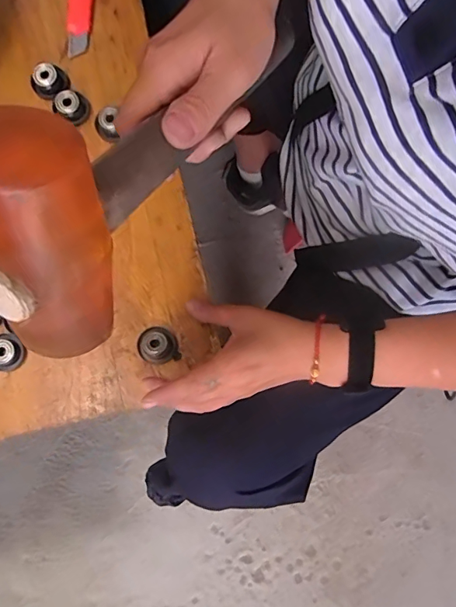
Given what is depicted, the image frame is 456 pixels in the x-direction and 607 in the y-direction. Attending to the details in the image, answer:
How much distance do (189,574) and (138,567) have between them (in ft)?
0.314

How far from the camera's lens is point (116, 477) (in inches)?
33.45

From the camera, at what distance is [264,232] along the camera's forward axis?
95.8cm

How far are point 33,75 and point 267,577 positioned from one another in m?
0.829

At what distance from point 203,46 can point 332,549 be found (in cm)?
83.8

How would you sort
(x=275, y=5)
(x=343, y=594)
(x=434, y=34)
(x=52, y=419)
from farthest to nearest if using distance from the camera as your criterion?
(x=343, y=594) → (x=52, y=419) → (x=275, y=5) → (x=434, y=34)

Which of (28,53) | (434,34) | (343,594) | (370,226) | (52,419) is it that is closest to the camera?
(434,34)

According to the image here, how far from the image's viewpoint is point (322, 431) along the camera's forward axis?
1.429 feet

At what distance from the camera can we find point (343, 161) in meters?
0.436

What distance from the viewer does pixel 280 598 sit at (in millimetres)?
782

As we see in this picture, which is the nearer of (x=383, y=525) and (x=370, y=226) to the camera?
(x=370, y=226)

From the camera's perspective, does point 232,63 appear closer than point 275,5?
Yes

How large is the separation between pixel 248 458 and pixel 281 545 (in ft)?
1.678

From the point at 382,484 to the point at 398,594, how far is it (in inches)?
7.85

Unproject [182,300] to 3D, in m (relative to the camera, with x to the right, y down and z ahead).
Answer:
(-0.040, 0.000, 0.426)

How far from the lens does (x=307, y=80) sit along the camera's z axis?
0.495m

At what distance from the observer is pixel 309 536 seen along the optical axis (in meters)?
0.816

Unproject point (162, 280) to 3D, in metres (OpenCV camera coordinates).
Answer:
(-0.058, -0.018, 0.428)

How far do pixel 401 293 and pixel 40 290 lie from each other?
1.198 ft

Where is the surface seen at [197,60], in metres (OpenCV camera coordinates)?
(-0.015, -0.127, 0.265)

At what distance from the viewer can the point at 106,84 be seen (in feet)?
1.551

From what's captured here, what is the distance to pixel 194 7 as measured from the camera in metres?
0.276

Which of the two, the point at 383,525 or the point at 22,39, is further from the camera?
the point at 383,525
